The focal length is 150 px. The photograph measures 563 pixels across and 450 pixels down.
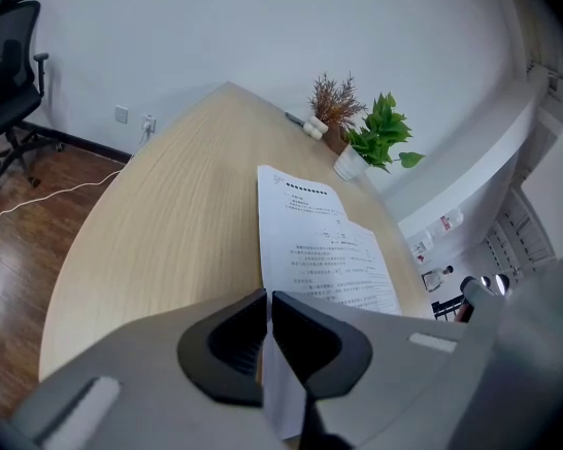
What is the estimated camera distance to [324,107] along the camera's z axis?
0.538 m

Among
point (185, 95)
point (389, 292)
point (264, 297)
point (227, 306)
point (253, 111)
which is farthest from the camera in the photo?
point (185, 95)

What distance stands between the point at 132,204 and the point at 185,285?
8.8 centimetres

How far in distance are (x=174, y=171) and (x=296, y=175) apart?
23.4 cm

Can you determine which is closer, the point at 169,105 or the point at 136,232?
the point at 136,232

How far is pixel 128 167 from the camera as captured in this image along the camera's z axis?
0.367ft

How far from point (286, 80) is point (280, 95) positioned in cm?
7.5

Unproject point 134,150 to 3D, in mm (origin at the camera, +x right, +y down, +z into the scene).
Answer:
(-957, -483, 697)

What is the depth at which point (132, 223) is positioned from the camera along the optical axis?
97mm

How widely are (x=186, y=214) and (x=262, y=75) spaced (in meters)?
0.794

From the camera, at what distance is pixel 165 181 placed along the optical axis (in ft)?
0.440

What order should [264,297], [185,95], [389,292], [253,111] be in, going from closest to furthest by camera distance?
[264,297]
[389,292]
[253,111]
[185,95]

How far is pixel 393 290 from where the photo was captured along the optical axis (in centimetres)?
29.9

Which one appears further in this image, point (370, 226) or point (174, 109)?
point (174, 109)

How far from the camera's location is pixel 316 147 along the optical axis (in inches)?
22.28

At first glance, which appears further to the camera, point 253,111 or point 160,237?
point 253,111

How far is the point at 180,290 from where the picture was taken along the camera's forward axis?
0.100 metres

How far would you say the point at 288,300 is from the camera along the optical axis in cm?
9.4

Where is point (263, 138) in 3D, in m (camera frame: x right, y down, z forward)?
(-0.040, -0.205, 0.333)

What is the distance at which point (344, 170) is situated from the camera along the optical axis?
50.7 centimetres

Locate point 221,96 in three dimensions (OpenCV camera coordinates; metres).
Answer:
(-0.174, -0.386, 0.357)

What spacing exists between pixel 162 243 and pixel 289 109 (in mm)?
850

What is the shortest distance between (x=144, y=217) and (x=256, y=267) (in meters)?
0.113
